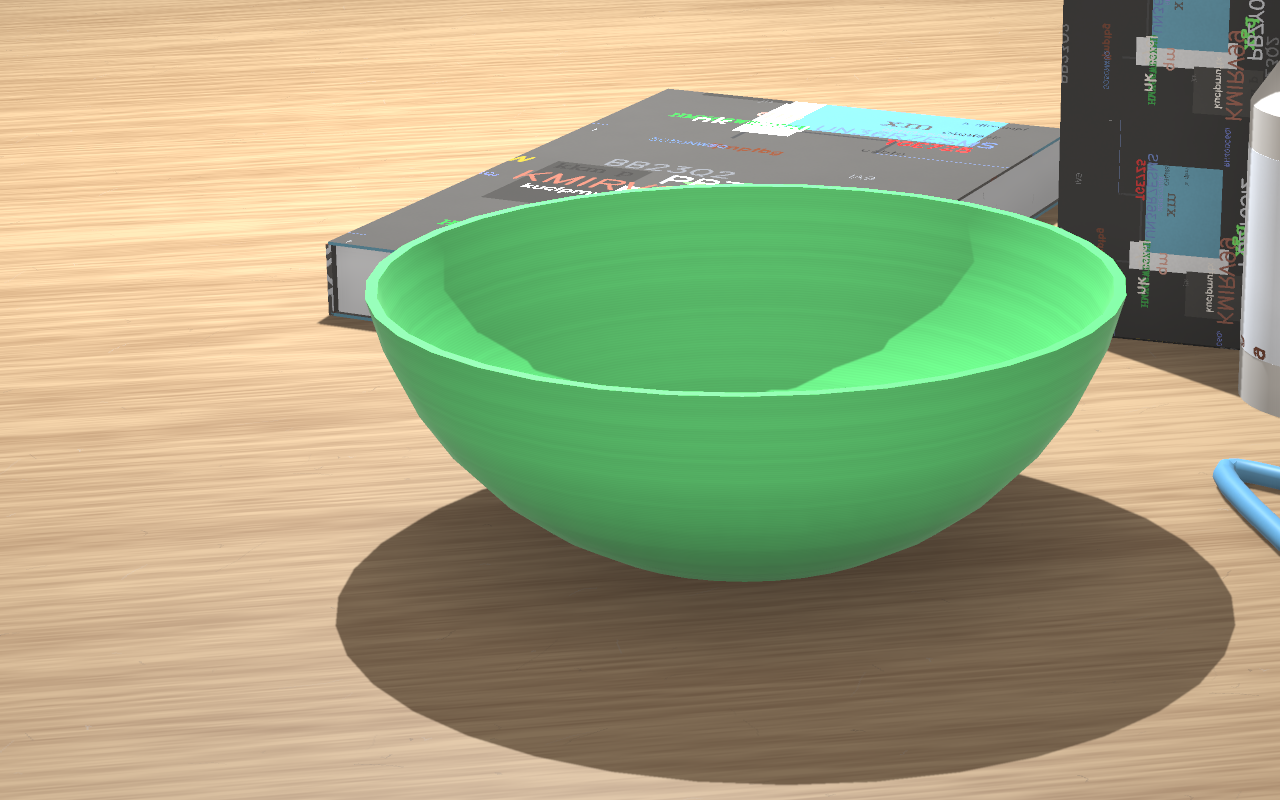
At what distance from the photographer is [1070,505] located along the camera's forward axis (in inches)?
34.27

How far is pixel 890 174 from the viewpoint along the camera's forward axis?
1108mm

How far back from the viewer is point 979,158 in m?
1.13

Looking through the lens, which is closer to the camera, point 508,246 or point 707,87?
point 508,246

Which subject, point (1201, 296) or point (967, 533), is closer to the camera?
point (967, 533)

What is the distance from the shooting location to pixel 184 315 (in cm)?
104.8

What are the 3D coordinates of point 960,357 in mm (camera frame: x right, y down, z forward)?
(87, -12, 898)

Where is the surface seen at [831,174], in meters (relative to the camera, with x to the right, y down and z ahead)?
(0.064, -0.076, 1.109)

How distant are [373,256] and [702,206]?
0.478 feet

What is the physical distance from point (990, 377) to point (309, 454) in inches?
9.08

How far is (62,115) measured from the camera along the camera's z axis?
1.31 meters

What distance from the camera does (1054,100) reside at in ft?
4.31

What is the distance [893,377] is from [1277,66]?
14.1cm

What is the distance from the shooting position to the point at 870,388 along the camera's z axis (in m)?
0.75

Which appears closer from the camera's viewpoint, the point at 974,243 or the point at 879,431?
the point at 879,431

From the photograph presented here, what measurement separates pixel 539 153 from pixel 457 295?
260 millimetres

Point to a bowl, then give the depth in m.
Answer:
(746, 329), 0.925 m

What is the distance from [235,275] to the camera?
42.97 inches
